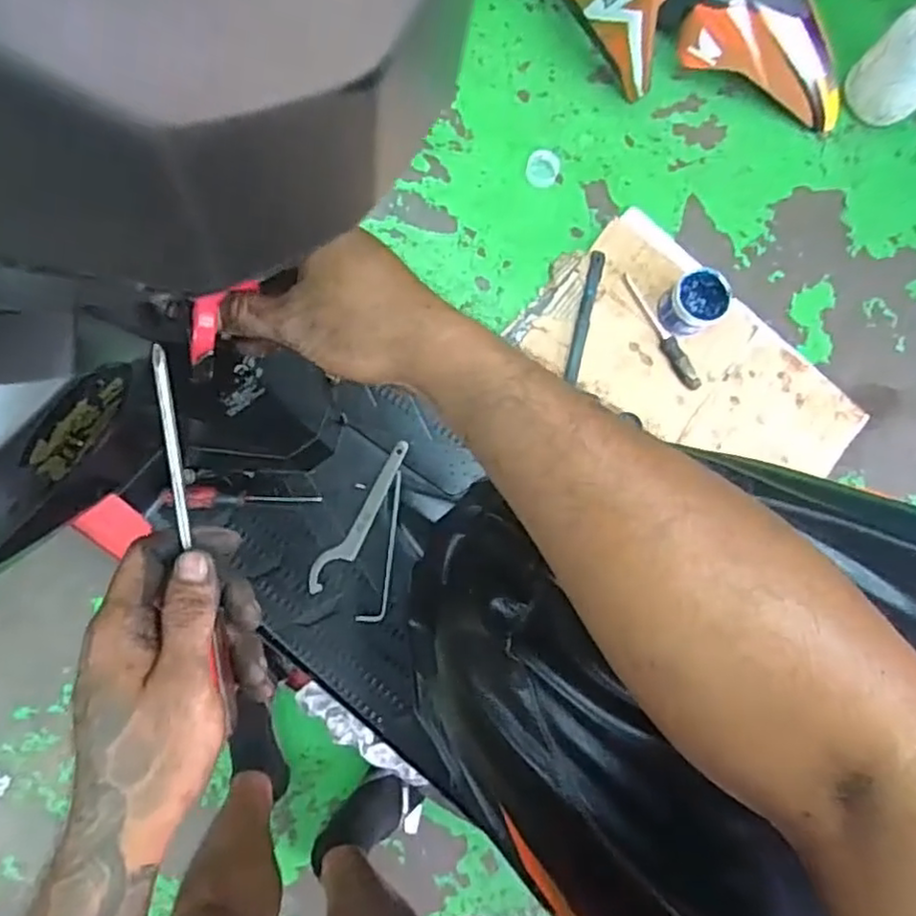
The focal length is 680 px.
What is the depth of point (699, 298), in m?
1.192
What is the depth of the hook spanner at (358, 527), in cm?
72.3
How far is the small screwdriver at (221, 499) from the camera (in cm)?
71.8
